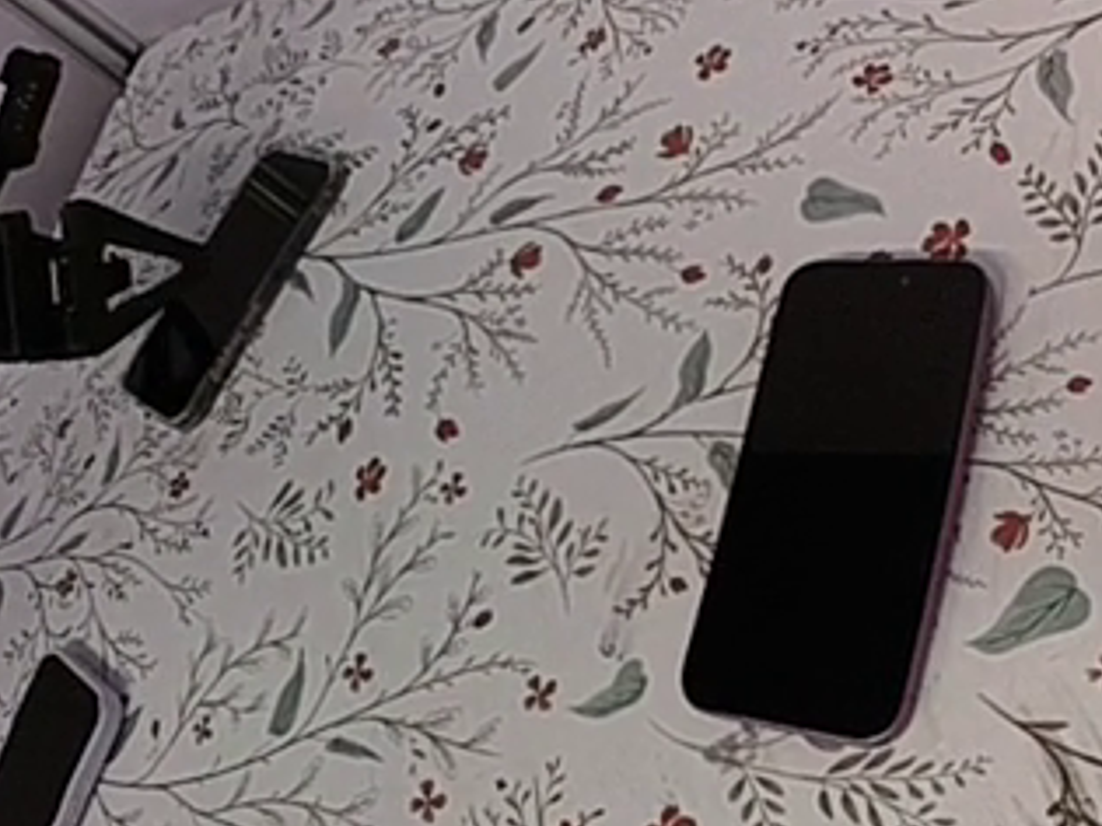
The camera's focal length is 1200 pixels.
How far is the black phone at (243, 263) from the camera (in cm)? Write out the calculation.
Real size: about 14.5 cm
Endpoints: (152, 412), (307, 159)
Apparent size = sqrt((307 - 152)^2 + (412 - 159)^2) = 297 px
Depth = focal length * real size / apparent size = 1200 * 14.5 / 297 = 58.6 cm
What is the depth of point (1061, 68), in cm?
35.6
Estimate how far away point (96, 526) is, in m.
0.563
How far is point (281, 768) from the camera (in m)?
0.430
